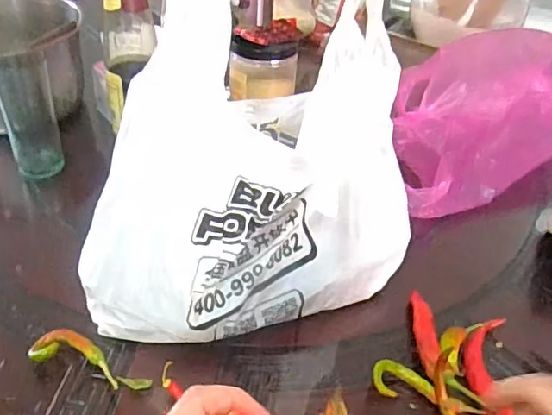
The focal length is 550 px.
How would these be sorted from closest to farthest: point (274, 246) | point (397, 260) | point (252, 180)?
point (252, 180) → point (274, 246) → point (397, 260)

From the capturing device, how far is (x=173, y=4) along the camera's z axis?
1.268 ft

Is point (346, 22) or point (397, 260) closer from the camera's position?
point (346, 22)

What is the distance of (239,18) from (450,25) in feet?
1.126

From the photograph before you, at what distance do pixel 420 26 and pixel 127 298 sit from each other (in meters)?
0.697

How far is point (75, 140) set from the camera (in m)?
0.767

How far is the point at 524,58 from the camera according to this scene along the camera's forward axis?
689mm

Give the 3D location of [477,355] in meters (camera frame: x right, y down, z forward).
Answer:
(0.165, 0.122, 0.457)

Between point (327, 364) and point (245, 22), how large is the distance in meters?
0.499

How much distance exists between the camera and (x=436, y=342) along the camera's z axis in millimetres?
454

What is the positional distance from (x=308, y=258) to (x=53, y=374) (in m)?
0.228

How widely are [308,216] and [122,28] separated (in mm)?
309

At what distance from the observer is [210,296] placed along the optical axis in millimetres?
422

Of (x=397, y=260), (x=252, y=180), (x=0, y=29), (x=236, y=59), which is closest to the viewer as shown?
(x=252, y=180)

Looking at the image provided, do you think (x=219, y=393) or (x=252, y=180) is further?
(x=252, y=180)

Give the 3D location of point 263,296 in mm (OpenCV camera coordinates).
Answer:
(-11, 73, 443)

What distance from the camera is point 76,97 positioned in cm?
74.5

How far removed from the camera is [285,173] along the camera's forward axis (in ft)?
1.288

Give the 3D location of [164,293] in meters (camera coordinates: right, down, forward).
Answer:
(-0.083, 0.064, 0.401)

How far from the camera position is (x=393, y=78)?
0.457 meters

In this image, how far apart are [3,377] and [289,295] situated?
23.9 cm

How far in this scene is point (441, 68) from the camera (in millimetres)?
666
